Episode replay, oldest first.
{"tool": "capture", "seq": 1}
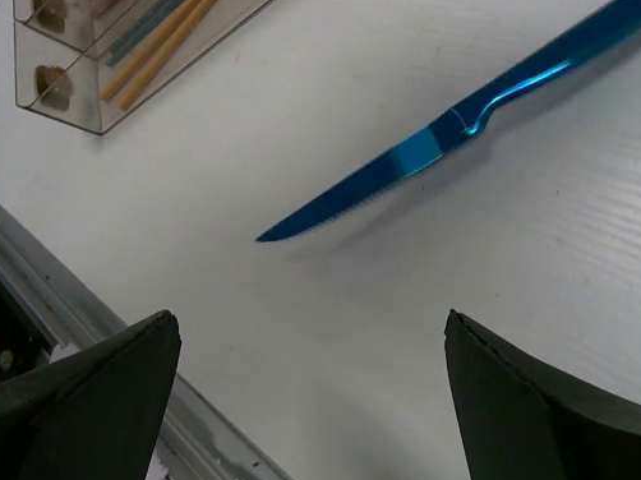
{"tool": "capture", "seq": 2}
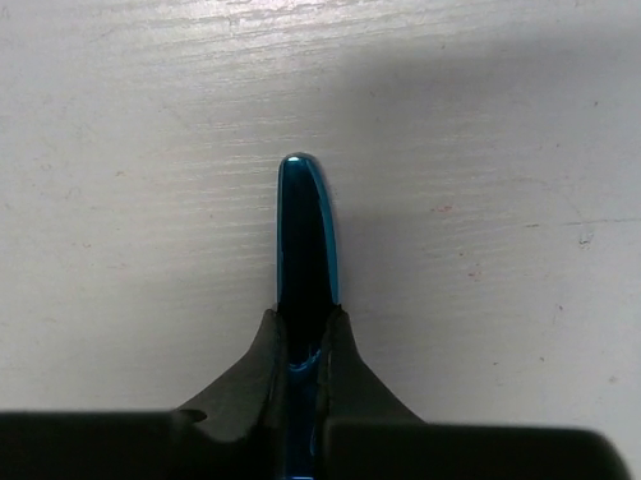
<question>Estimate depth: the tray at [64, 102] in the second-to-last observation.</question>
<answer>~40.4 centimeters</answer>
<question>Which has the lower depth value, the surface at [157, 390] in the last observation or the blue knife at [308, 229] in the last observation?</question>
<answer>The blue knife at [308, 229] in the last observation</answer>
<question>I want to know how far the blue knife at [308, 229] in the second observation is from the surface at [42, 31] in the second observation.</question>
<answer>~8.2 centimeters</answer>
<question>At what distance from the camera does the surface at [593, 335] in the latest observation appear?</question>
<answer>~14.4 centimeters</answer>
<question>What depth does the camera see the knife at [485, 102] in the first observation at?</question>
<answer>~22.2 centimeters</answer>
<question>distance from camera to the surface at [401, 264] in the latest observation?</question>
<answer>~14.1 centimeters</answer>
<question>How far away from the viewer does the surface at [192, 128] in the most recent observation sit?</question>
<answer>~13.2 centimeters</answer>
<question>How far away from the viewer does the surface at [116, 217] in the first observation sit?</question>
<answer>~39.2 centimeters</answer>
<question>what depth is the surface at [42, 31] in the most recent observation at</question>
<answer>~12.7 centimeters</answer>
